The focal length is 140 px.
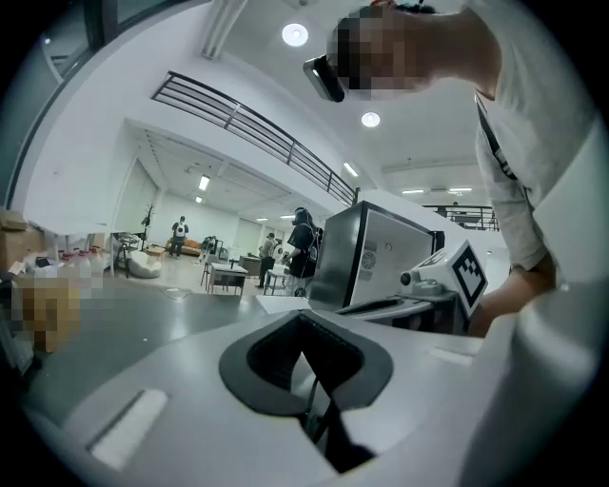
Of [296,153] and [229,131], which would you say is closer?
[229,131]

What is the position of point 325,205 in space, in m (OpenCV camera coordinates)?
(0.732, -0.947, 3.832)

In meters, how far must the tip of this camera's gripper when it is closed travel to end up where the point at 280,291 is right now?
3.41

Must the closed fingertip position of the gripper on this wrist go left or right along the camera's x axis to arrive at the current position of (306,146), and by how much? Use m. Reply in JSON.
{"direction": "right", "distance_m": 0.203}

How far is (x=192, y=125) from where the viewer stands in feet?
5.25

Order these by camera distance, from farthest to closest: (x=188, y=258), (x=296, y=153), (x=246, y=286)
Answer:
(x=188, y=258) → (x=246, y=286) → (x=296, y=153)

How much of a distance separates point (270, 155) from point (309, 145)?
163.3 centimetres

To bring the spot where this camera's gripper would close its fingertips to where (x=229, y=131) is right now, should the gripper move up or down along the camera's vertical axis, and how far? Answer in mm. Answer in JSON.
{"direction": "up", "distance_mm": 1981}

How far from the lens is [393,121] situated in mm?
3355

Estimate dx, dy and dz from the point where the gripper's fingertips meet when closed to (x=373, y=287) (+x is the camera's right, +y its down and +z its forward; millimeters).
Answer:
(369, 188, 548)

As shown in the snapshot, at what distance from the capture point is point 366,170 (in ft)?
18.61

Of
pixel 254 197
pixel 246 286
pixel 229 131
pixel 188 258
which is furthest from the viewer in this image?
pixel 188 258

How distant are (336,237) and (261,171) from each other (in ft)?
8.16

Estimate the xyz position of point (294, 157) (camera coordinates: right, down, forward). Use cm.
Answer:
(-11.8, -207.7, 328.4)

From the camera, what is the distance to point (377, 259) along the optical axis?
0.67 m

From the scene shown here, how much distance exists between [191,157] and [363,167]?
611.7cm

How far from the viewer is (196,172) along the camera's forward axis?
3.13 meters

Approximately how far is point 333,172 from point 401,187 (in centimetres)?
511.5

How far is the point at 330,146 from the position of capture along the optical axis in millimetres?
4250

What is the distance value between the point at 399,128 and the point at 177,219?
9.27 m

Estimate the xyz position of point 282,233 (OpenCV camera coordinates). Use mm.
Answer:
(-872, -344, 7217)

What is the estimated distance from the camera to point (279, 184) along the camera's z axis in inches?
114.35

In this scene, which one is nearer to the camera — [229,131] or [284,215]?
[229,131]

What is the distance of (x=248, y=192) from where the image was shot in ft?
13.75

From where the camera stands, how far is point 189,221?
17.733 feet

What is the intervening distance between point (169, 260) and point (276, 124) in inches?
216.07

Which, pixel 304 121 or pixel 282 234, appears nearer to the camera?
pixel 304 121
